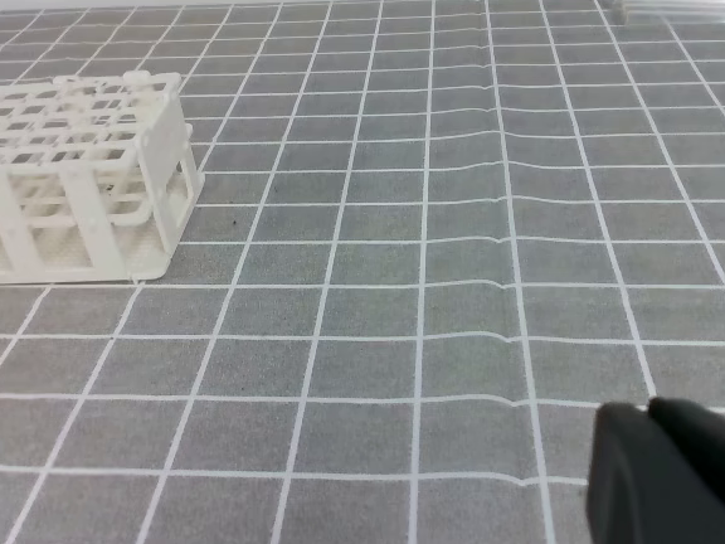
Who is nearer to the camera, point (229, 74) or point (205, 325)?

Point (205, 325)

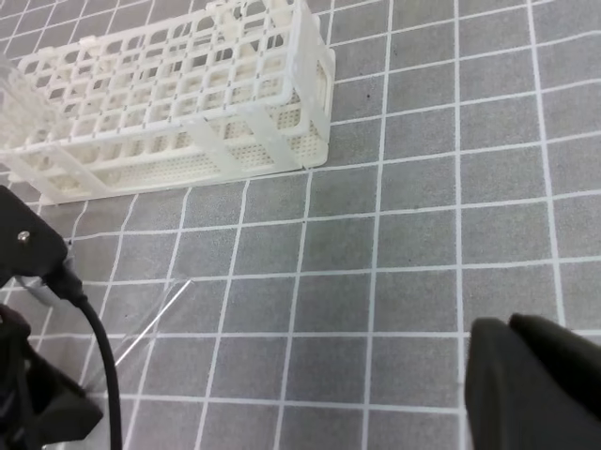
Who is nearer to the camera, point (84, 109) or point (310, 202)?

Point (310, 202)

